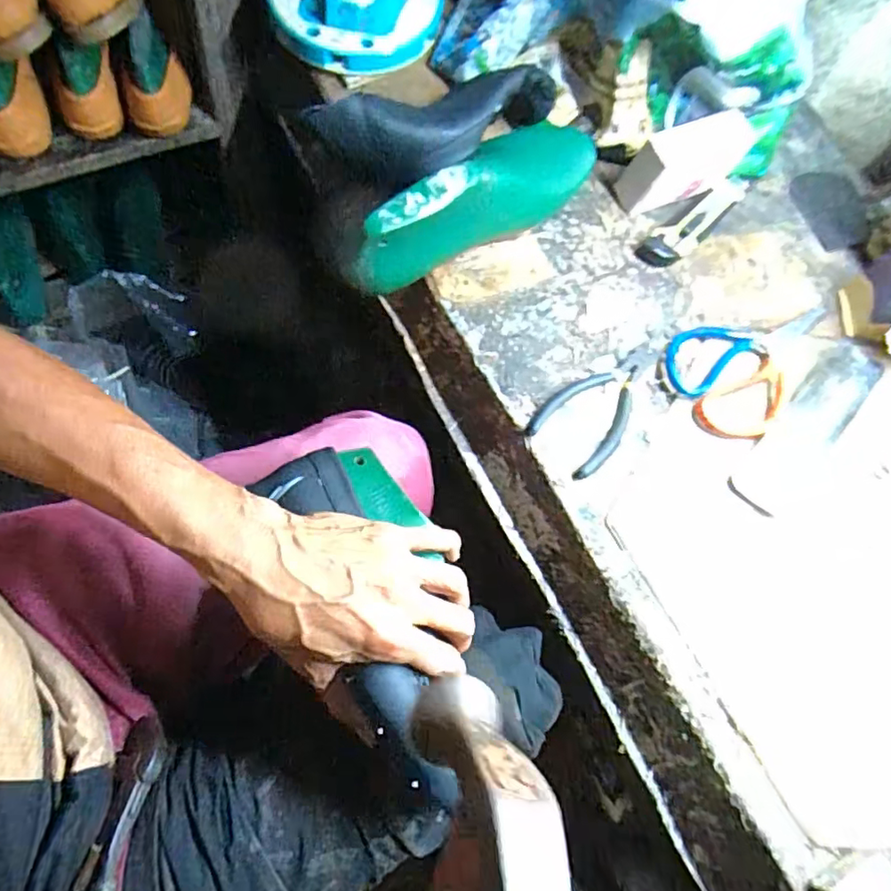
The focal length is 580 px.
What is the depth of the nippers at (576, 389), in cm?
49.3
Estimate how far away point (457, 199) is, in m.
0.48
